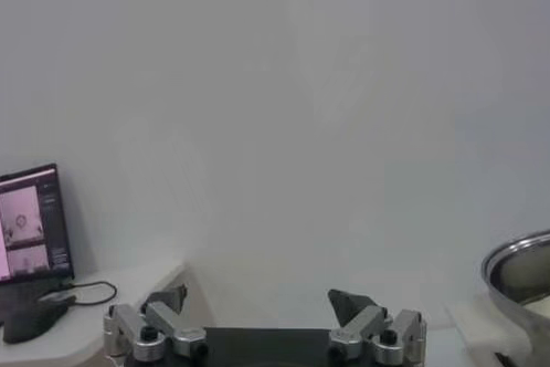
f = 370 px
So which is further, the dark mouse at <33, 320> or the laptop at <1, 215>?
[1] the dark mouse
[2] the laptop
2

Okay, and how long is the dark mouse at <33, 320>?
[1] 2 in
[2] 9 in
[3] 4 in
3

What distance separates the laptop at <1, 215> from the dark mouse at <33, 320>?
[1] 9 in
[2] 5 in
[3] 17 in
3

